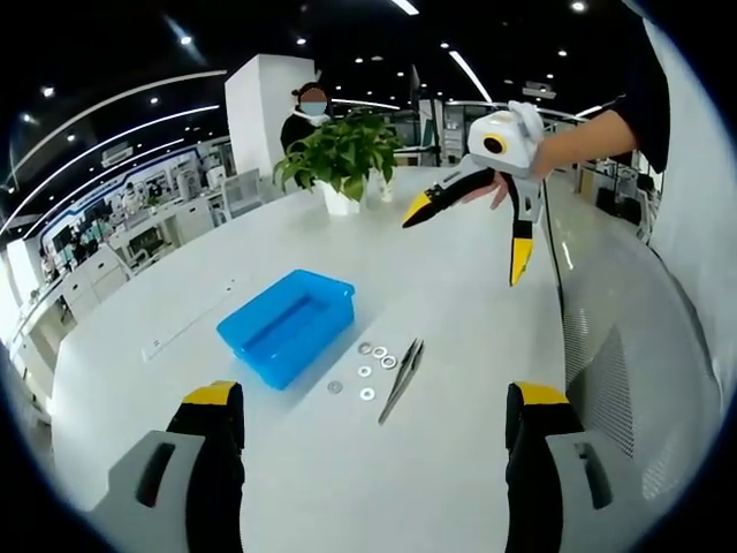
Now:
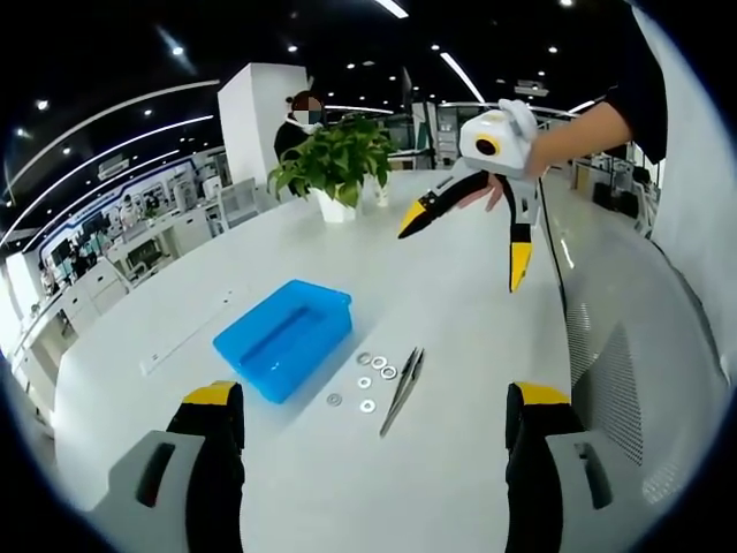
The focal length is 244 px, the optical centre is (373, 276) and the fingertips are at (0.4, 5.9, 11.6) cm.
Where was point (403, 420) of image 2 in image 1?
[401, 409]
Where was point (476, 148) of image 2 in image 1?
[483, 145]
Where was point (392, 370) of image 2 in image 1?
[392, 360]
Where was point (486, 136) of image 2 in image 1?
[494, 135]
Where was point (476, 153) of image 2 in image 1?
[483, 151]
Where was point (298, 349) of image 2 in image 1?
[301, 337]
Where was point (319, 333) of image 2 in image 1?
[322, 322]
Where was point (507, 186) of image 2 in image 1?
[511, 184]
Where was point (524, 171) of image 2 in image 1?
[529, 170]
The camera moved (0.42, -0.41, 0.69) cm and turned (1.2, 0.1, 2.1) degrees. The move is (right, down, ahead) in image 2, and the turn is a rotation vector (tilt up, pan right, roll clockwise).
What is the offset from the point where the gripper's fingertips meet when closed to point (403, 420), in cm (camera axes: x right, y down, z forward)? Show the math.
In image 1: (401, 409)
Lens distortion: too large to triangulate
Depth ≈ 20.9 cm
Right of the camera ≈ 3.0 cm
Down from the camera ≈ 14.2 cm
From the fingertips = (right, down, depth) - fingertips = (3.0, 14.2, 20.9) - (0.4, 5.9, 11.6) = (2.6, 8.3, 9.3) cm
Is that point where the fingertips would close? no
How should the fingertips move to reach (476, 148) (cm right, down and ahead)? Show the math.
In image 1: (483, 145)
Lens distortion: too large to triangulate
Depth ≈ 21.2 cm
Right of the camera ≈ 10.8 cm
Down from the camera ≈ -13.4 cm
From the fingertips = (right, down, depth) - fingertips = (10.8, -13.4, 21.2) - (0.4, 5.9, 11.6) = (10.4, -19.3, 9.6) cm
Is that point where the fingertips would close? no
